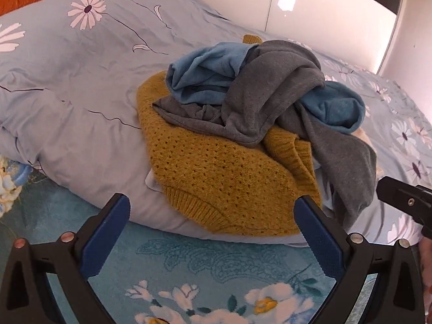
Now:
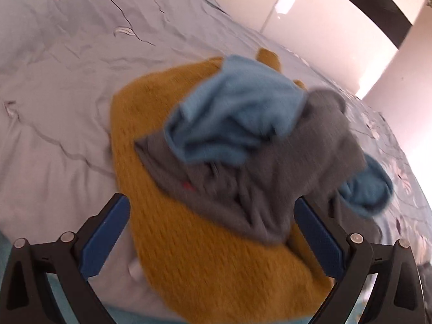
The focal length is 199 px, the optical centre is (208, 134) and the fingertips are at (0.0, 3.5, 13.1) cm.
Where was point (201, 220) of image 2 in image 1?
[194, 134]
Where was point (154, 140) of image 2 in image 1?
[165, 99]
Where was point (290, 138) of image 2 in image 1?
[246, 72]
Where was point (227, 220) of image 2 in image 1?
[210, 129]
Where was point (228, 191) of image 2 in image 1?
[213, 117]
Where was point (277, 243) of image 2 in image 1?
[248, 141]
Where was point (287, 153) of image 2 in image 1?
[246, 81]
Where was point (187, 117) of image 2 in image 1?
[176, 70]
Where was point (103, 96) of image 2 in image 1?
[130, 89]
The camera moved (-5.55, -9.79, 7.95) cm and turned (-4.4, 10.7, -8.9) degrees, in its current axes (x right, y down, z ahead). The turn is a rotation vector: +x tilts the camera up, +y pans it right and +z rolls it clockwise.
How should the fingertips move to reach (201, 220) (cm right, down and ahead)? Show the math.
In image 1: (194, 134)
Lens distortion: small
With the camera's turn undone = (194, 134) rotated by (4.4, -10.7, 8.9) degrees = (157, 113)
Parallax in y = 113 − 220 = -107 px
Pixels from centre = 113 − 134 = -21 px
Depth = (focal length × move down − pixels from centre × move ahead) / parallax = (199 × (-9.79) − (-21) × 7.95) / (-107) = (-1948.21 − (-166.95)) / (-107) = -1781.26 / (-107) = 16.6 cm
Right of the camera ≈ -0.6 cm
Down from the camera ≈ 7.7 cm
Offset = (right, down, depth) − fingertips = (-0.6, 7.7, 16.6) − (0.0, 3.5, 13.1) = (-0.6, 4.2, 3.5) cm
Would the fingertips close on that exact spot? no
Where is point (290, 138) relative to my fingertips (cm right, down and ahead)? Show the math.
In image 1: (246, 72)
Lens distortion: small
With the camera's turn undone = (246, 72) rotated by (4.4, -10.7, 8.9) degrees = (219, 60)
Parallax in y = 60 − 138 = -78 px
Pixels from centre = 60 − 134 = -74 px
Depth = (focal length × move down − pixels from centre × move ahead) / parallax = (199 × (-9.79) − (-74) × 7.95) / (-78) = (-1948.21 − (-588.3)) / (-78) = -1359.91 / (-78) = 17.4 cm
Right of the camera ≈ 7.6 cm
Down from the camera ≈ 0.4 cm
Offset = (right, down, depth) − fingertips = (7.6, 0.4, 17.4) − (0.0, 3.5, 13.1) = (7.6, -3.1, 4.3) cm
Would the fingertips close on that exact spot? no
